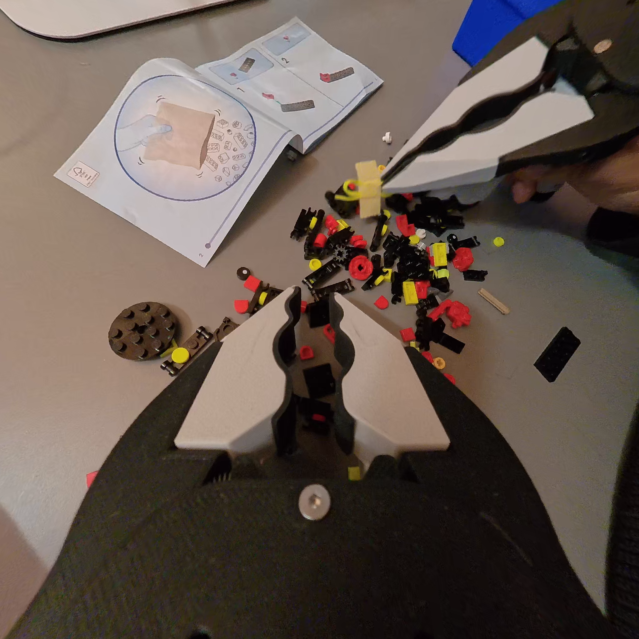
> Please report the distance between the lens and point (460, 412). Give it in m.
~0.072 m
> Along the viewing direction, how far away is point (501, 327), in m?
~0.196 m
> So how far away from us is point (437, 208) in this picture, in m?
~0.212 m
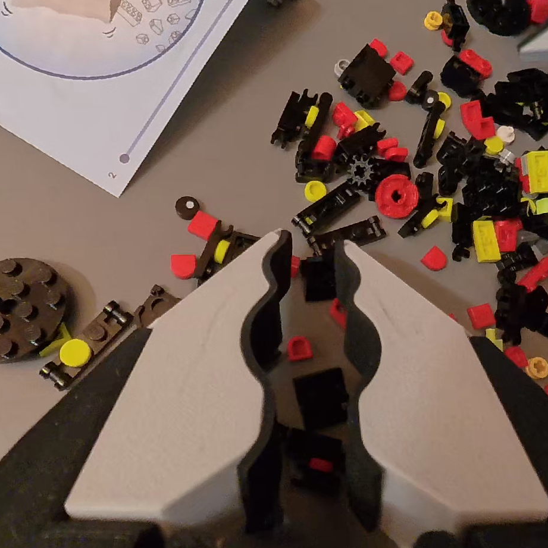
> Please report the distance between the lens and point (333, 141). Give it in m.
~0.178 m
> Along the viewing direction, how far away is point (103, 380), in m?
~0.087 m
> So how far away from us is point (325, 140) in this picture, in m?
~0.178 m
